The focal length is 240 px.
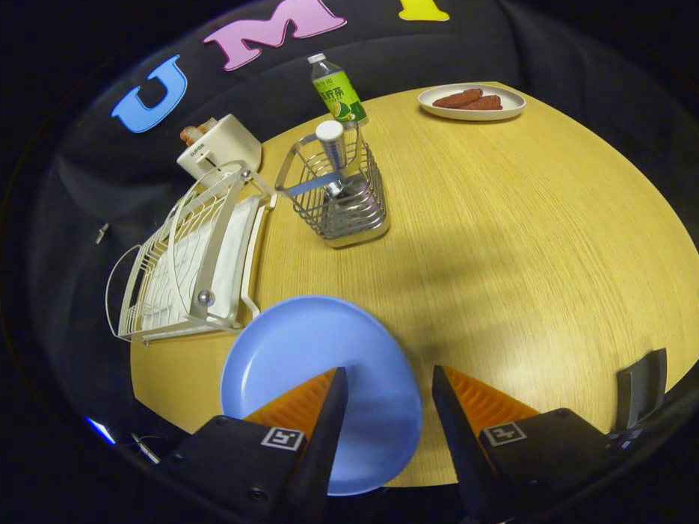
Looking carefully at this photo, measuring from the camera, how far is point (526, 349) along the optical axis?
126 millimetres

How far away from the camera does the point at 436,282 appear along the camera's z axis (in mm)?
189

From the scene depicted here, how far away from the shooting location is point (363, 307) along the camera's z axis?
207 mm

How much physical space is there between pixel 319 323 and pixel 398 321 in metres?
0.067

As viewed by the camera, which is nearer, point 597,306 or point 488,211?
point 597,306

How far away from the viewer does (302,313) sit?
208 millimetres

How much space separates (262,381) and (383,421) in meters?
0.119

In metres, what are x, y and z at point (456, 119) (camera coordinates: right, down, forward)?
(0.156, -0.266, 0.299)

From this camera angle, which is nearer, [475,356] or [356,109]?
[475,356]

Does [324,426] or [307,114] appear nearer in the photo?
[324,426]

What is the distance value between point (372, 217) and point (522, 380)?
0.194 meters

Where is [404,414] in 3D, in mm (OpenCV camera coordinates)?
(32, 118, 132)

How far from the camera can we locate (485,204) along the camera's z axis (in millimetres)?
202

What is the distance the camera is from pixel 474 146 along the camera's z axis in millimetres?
251

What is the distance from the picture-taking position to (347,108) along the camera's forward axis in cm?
35.8

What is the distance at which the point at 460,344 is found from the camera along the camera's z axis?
6.07 inches

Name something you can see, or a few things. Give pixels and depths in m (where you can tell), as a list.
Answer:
- spoon (333, 149)
- green drink bottle (339, 91)
- white dish rack (194, 256): 0.397 m
- wire basket (343, 193)
- wooden table (518, 242): 0.168 m
- small white appliance (220, 145): 0.370 m

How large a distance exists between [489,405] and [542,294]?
113 mm
